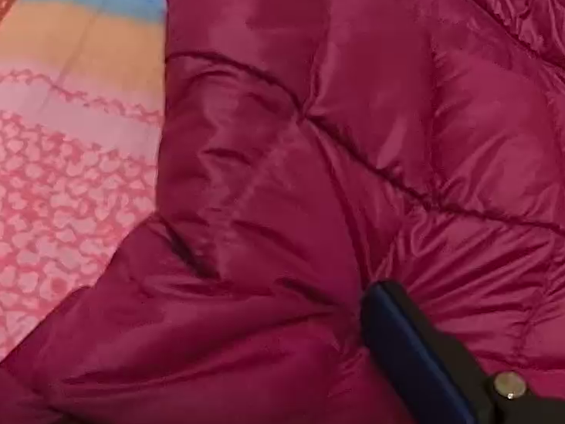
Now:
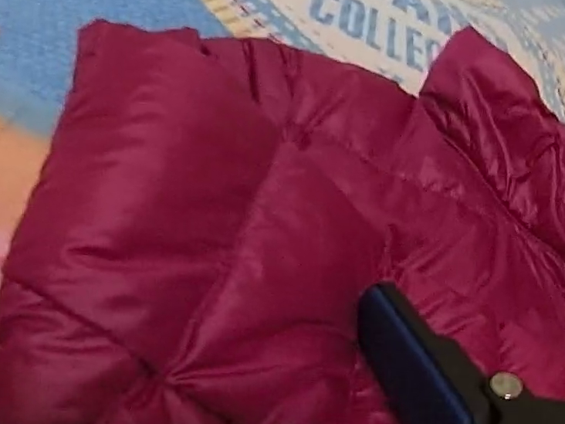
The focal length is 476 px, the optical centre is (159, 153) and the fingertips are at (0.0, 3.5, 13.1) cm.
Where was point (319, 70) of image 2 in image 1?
out of view
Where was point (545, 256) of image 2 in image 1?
[558, 77]
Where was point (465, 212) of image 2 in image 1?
[481, 36]
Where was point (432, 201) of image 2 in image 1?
[453, 27]
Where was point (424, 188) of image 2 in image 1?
[444, 21]
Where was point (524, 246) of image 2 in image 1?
[537, 66]
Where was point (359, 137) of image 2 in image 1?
out of view
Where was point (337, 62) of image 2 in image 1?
out of view
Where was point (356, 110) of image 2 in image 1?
out of view
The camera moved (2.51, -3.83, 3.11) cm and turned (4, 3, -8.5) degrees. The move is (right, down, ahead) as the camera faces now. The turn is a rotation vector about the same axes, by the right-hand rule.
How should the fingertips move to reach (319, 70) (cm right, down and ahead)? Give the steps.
Same point in image 1: out of view, so can't triangulate
Estimated depth ≈ 16.5 cm
Right of the camera ≈ 5.8 cm
Down from the camera ≈ -3.0 cm
From the fingertips = (right, down, depth) − fingertips = (5.8, -3.0, 16.5) − (0.0, 3.5, 13.1) = (5.8, -6.5, 3.4) cm
Between the fingers? no
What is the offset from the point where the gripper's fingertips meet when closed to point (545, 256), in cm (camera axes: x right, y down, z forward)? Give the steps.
Same point in image 1: (558, 77)
Lens distortion: too large to triangulate
Estimated depth ≈ 14.0 cm
Right of the camera ≈ 15.4 cm
Down from the camera ≈ 4.1 cm
From the fingertips = (right, down, depth) − fingertips = (15.4, 4.1, 14.0) − (0.0, 3.5, 13.1) = (15.4, 0.6, 0.9) cm
Between the fingers? no
